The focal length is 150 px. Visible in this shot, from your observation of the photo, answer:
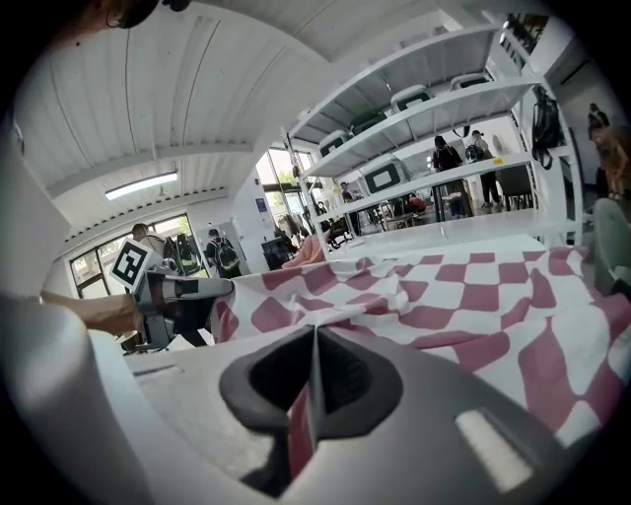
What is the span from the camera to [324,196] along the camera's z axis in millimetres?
1268

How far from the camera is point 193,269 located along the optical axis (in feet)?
10.555

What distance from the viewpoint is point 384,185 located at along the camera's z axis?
0.953 m

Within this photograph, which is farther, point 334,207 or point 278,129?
point 278,129

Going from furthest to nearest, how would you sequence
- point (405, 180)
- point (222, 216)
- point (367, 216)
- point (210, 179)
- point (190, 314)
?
point (367, 216), point (222, 216), point (210, 179), point (405, 180), point (190, 314)

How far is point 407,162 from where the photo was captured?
5771mm

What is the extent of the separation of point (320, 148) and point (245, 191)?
151.04 inches

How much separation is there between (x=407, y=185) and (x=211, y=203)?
447.5 centimetres

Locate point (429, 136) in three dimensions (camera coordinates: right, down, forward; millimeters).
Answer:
(1024, -1045, 943)

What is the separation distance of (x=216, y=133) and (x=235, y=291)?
2.874 meters

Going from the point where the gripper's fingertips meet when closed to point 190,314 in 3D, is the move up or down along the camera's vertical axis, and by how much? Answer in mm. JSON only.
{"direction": "down", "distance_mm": 43}

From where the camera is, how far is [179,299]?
16.2 cm

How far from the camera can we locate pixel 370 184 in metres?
1.013

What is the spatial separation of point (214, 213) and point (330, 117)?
149.78 inches

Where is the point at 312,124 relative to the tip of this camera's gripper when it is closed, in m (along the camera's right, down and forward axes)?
(-0.029, -1.227, 1.017)

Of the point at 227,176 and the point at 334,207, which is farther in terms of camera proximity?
the point at 227,176

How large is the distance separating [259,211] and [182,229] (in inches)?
90.43

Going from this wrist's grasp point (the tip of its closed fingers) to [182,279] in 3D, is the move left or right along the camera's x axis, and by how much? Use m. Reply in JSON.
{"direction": "left", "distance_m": 0.183}

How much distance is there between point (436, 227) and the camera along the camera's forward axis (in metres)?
1.075

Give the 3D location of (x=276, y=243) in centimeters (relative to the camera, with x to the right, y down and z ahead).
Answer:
(-122.7, -28.2, 453.5)

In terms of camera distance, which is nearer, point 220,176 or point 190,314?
point 190,314

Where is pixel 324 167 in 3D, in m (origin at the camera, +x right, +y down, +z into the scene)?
(0.079, -0.755, 1.215)

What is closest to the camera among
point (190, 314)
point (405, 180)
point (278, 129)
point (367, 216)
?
point (190, 314)

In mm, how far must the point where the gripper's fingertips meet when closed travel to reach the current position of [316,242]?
2226

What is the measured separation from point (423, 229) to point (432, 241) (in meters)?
0.383

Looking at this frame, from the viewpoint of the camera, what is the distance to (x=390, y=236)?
1306 millimetres

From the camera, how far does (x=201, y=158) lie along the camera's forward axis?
210.0 centimetres
